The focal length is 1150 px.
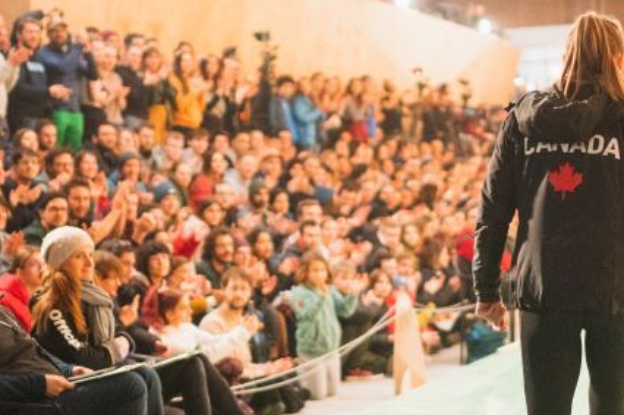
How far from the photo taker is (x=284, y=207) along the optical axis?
904cm

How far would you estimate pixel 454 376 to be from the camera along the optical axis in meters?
6.07

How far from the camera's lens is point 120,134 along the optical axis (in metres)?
8.19

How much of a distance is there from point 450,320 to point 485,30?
12.5 m

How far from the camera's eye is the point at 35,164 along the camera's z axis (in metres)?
6.87

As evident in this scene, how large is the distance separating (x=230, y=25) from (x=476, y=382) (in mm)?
7661

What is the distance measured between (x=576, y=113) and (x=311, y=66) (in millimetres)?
11457

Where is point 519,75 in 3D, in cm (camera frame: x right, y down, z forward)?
(403, -255, 2238)

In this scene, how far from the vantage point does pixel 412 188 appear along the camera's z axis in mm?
10895

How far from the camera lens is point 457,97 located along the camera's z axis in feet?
59.1

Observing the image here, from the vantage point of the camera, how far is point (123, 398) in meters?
4.13

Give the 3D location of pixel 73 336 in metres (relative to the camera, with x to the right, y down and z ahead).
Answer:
(-0.94, 0.51, 4.60)

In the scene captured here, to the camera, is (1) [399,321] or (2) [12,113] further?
(2) [12,113]

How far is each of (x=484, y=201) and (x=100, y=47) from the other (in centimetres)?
663

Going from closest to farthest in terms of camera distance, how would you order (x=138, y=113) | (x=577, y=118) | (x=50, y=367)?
(x=577, y=118) < (x=50, y=367) < (x=138, y=113)

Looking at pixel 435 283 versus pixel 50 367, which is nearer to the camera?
pixel 50 367

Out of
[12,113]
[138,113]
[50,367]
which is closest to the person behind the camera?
[50,367]

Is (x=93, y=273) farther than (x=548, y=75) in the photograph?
No

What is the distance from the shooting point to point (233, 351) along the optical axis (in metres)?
6.35

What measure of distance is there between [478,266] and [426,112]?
482 inches

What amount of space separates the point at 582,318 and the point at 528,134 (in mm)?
469

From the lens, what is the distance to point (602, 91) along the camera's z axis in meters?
2.75

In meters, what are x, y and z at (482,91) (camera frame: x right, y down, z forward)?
(2.87, -1.93, 19.35)
